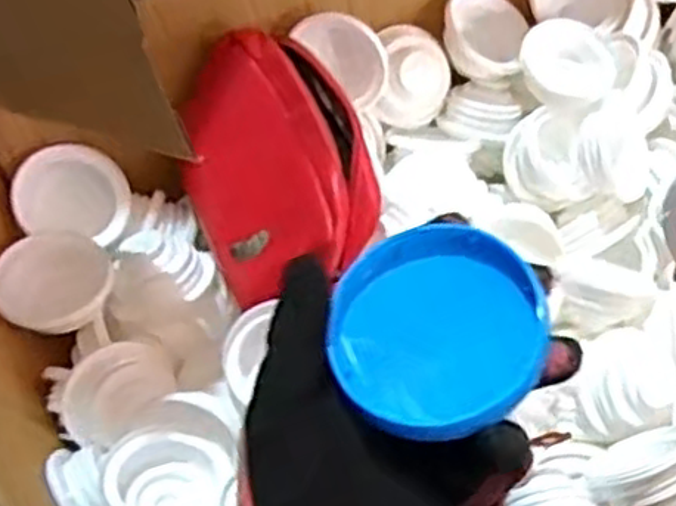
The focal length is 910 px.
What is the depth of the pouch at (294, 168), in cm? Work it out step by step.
Edge pixels: (236, 29), (333, 275)
Physical span ≈ 18.1 cm
Apparent span = √((333 − 236)² + (275 − 29)²) = 264 px
Depth = focal length × physical span ÷ apparent span = 910 × 18.1 ÷ 264 = 62.4 cm
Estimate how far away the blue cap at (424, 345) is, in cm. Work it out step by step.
Edge pixels: (326, 332), (550, 331)
Physical span ≈ 8.2 cm
Apparent span = √((550 − 326)² + (332 − 331)²) = 224 px
Depth = focal length × physical span ÷ apparent span = 910 × 8.2 ÷ 224 = 33.3 cm
